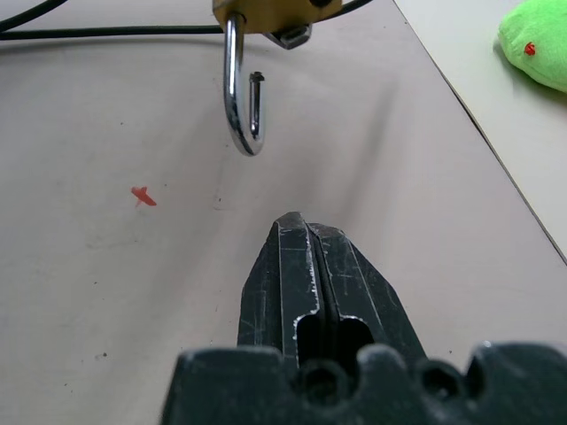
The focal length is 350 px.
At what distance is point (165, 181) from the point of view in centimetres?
18.3

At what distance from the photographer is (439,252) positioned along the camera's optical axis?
0.18 metres

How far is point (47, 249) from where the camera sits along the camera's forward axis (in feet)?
0.51

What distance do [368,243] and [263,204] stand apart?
58 millimetres

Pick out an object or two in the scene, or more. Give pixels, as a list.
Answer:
- silvery shackle [239,97]

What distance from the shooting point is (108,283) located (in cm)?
15.1

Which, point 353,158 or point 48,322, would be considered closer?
point 48,322

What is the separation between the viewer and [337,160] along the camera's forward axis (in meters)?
0.20

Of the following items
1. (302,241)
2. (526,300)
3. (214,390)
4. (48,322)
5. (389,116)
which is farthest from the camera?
(389,116)

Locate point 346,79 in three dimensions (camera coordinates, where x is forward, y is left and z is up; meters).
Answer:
(0.243, -0.047, 0.092)

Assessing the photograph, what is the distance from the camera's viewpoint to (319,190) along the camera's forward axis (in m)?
0.19

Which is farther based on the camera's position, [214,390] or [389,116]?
[389,116]

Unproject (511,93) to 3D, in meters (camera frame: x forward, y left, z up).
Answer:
(0.249, -0.167, 0.085)

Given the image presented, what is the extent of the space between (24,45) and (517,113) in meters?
0.33

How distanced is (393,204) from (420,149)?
0.154 feet

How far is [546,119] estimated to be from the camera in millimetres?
240

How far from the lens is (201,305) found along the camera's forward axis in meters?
0.15

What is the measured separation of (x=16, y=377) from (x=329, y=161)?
0.17 m
